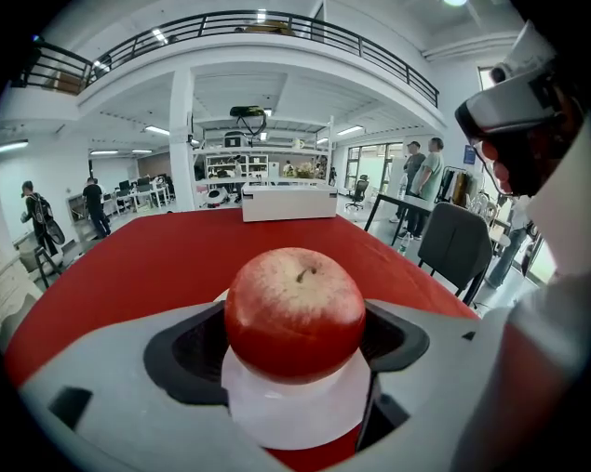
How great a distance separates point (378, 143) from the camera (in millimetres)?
4514

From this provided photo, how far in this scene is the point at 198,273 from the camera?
169mm

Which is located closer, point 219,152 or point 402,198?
point 402,198

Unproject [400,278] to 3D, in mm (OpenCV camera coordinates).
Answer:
(152, 62, 172)

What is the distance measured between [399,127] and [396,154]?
1.043 m

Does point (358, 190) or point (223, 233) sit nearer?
point (223, 233)

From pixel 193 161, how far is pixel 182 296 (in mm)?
2197

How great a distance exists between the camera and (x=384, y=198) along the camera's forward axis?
1.138 meters

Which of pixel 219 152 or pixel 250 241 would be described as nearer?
pixel 250 241

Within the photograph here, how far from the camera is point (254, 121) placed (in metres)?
1.557

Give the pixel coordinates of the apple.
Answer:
(296, 313)

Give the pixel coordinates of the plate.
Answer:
[296, 420]

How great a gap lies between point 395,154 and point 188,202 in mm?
6290

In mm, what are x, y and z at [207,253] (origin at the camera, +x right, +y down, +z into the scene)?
(-148, 29, 213)

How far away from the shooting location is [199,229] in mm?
291

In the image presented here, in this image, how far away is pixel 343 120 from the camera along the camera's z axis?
3383mm

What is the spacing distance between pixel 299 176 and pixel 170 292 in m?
2.161

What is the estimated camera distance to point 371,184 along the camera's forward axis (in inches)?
214.27

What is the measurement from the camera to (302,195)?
337 millimetres
